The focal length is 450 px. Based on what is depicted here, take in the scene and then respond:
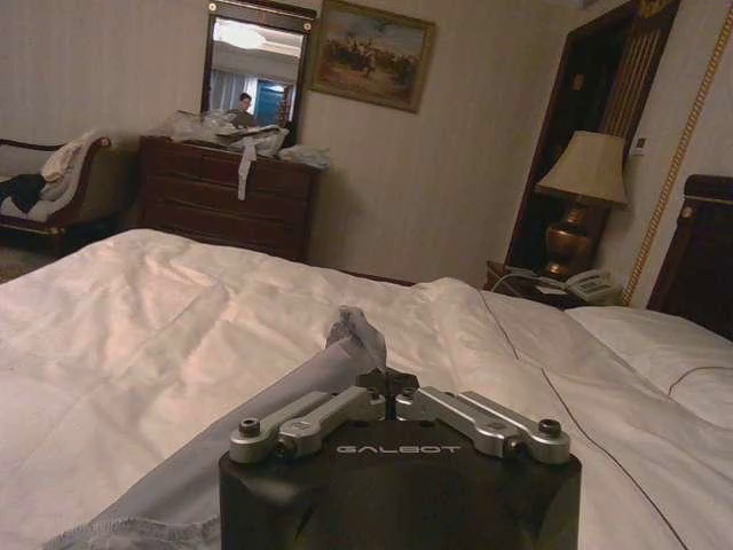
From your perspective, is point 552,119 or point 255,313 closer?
point 255,313

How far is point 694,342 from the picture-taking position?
1.38 metres

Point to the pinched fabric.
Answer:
[353,332]

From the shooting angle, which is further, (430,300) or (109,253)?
(430,300)

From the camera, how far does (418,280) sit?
377.4 cm

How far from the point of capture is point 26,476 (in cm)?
52.4

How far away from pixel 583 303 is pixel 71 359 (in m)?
1.90

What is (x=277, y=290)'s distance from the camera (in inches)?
52.08

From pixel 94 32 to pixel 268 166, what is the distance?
1.65m

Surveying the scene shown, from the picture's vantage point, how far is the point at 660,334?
141.4 cm

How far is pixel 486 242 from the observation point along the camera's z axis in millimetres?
3706

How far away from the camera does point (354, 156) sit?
3.48 meters

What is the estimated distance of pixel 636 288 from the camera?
2.08 meters

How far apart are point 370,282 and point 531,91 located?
8.473 ft

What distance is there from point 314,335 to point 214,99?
2.80m

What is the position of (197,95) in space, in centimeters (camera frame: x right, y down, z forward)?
(-121.3, -135.5, 330.6)

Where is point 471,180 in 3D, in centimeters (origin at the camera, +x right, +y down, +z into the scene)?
(87.5, -77.7, 355.9)

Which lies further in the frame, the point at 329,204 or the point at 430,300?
the point at 329,204
